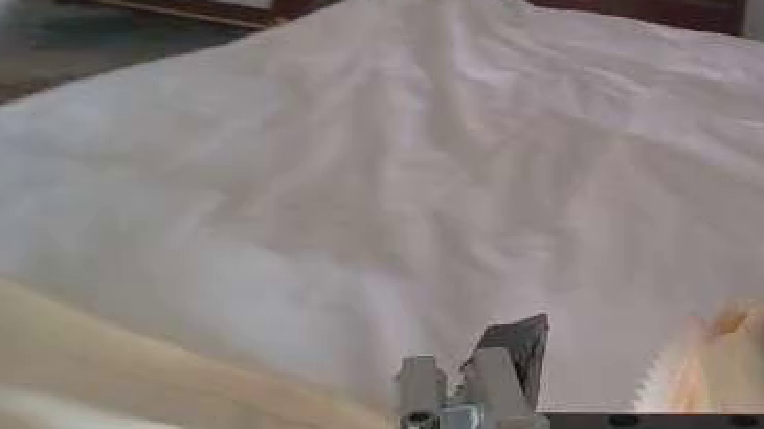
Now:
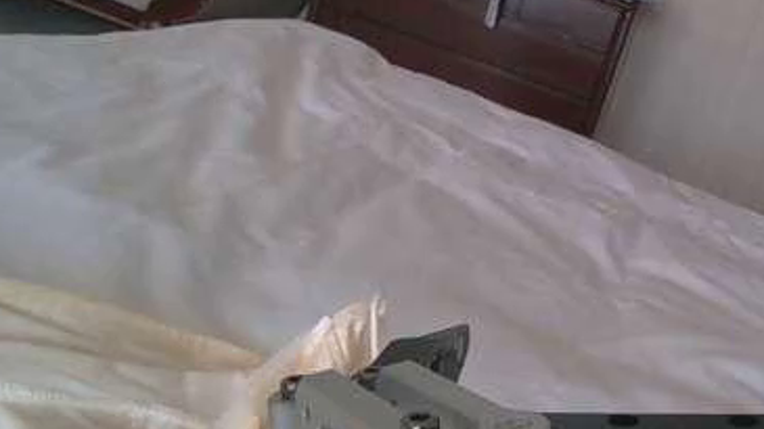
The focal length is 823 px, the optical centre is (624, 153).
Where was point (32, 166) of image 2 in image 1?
[203, 225]
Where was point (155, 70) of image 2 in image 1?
[304, 68]
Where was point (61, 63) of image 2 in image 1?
[206, 84]
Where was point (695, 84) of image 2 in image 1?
out of view
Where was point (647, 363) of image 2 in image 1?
out of view
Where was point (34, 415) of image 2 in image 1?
out of view
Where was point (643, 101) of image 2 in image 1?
out of view
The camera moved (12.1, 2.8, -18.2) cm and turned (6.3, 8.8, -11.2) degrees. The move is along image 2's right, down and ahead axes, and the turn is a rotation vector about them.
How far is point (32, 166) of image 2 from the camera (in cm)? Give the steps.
Same point in image 1: (203, 225)
Lens distortion: too large to triangulate
Estimated depth ~ 63.3 cm
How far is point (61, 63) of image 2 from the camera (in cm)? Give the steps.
Same point in image 1: (206, 84)
Lens distortion: small
Without the rotation = (206, 84) rotated by (-6.3, -8.8, 11.2) degrees = (53, 72)
Shift in y = 72 - 63 = 9 px, too small to triangulate
Estimated depth ~ 90.3 cm
